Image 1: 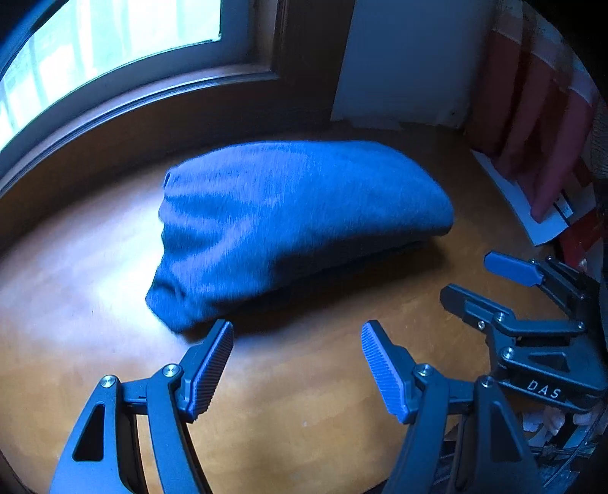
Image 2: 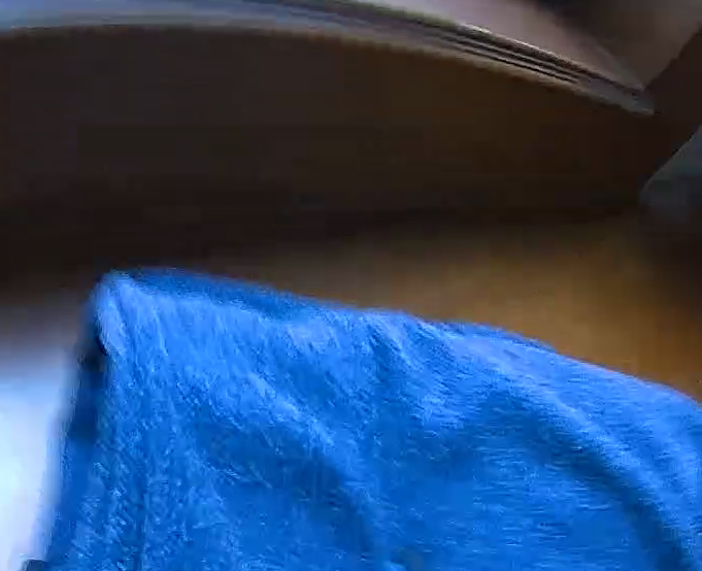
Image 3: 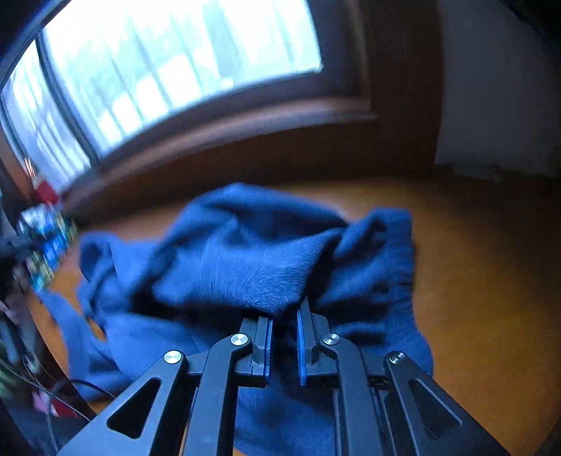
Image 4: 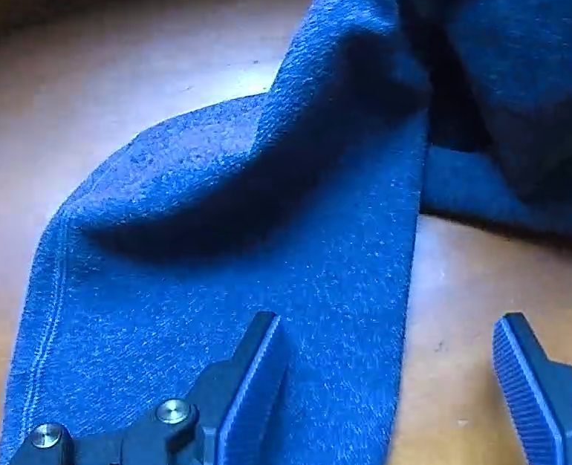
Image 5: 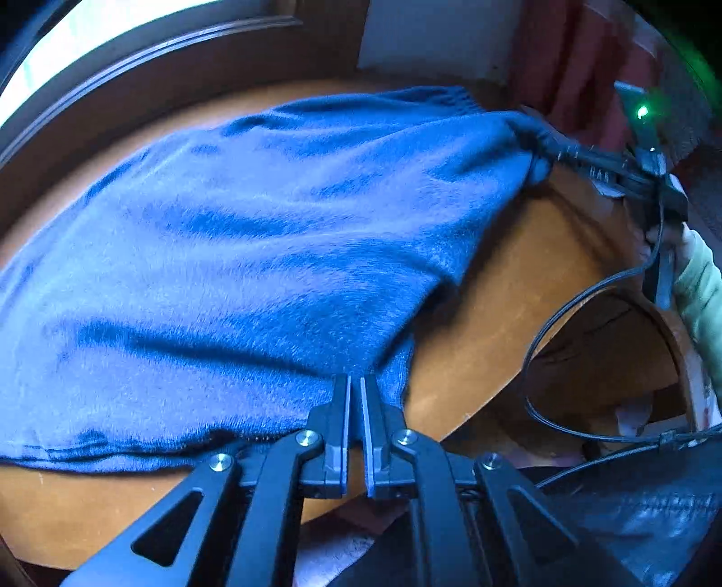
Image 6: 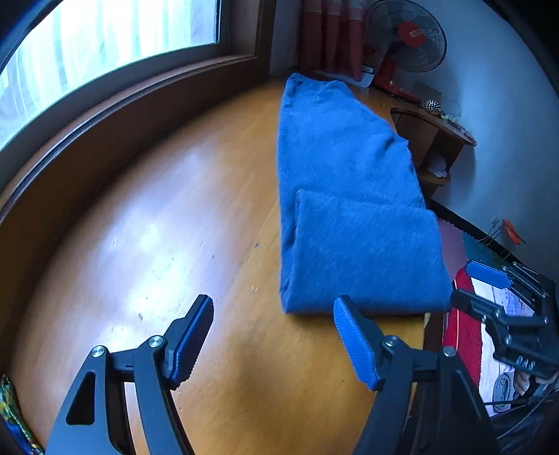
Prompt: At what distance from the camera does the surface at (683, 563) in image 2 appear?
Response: Approx. 137 mm

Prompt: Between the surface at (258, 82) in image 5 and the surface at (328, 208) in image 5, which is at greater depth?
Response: The surface at (258, 82) in image 5

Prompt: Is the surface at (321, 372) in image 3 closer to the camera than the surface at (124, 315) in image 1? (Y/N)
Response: Y

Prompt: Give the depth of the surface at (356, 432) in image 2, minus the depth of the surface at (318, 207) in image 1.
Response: -28 mm

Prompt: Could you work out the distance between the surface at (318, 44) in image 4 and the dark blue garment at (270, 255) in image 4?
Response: Approx. 61 mm

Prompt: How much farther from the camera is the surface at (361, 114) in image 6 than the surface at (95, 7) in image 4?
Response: 179 mm

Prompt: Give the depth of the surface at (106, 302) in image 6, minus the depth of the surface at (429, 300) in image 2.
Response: -96 mm

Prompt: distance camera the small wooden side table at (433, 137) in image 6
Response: Approx. 743 mm

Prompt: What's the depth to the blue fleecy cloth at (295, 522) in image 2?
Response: Approx. 110 mm

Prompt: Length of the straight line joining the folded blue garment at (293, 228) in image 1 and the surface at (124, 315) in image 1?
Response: Approx. 188 mm

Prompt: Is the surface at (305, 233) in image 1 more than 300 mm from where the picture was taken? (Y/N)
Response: N

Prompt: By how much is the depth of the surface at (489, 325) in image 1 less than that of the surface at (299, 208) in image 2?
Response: 152 mm

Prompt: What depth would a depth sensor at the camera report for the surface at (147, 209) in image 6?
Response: Approx. 218 mm

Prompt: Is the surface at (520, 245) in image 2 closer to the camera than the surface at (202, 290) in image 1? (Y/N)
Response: N

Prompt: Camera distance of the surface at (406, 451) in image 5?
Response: Approx. 74 mm

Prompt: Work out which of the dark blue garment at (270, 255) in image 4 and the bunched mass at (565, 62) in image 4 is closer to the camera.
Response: The bunched mass

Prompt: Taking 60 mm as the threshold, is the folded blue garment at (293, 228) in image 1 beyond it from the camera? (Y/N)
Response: Y

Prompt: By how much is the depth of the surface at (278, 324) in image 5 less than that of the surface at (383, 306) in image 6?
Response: 36 mm

